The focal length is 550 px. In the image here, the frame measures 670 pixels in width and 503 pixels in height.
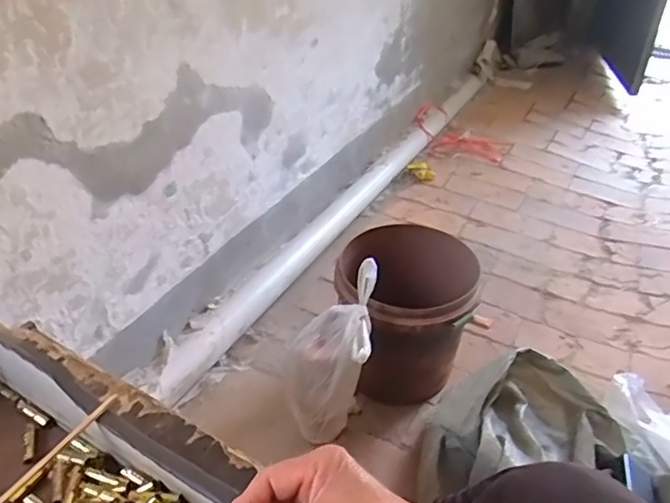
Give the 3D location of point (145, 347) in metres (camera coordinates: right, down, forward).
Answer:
(-0.339, 0.171, 1.003)

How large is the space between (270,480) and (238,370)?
77.9cm

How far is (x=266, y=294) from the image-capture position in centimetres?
121.9

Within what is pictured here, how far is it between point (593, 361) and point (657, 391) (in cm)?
12.8

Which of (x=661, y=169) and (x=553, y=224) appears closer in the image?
(x=553, y=224)

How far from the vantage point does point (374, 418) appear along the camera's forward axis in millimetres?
1020

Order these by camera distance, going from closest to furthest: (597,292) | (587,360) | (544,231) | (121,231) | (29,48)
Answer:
(29,48) < (121,231) < (587,360) < (597,292) < (544,231)

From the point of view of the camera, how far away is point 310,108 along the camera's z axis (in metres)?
1.258

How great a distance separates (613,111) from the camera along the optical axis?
2264 millimetres

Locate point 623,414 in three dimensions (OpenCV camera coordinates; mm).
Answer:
(477, 269, 897)

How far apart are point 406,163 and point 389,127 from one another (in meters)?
0.136

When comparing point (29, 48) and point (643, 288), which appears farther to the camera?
point (643, 288)

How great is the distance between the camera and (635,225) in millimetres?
1606

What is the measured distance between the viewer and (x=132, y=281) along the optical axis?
36.50 inches

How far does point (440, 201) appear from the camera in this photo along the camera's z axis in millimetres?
1628

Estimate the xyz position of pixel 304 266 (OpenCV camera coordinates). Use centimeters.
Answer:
(-7.2, 3.6, 133.4)

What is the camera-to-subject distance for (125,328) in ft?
3.131

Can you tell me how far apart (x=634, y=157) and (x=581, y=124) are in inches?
10.41

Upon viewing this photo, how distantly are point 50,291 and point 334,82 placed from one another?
79.6cm

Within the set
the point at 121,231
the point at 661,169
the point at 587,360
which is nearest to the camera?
the point at 121,231

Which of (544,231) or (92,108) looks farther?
(544,231)

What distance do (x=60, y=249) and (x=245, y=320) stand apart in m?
0.448

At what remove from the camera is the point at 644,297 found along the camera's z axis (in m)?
1.331
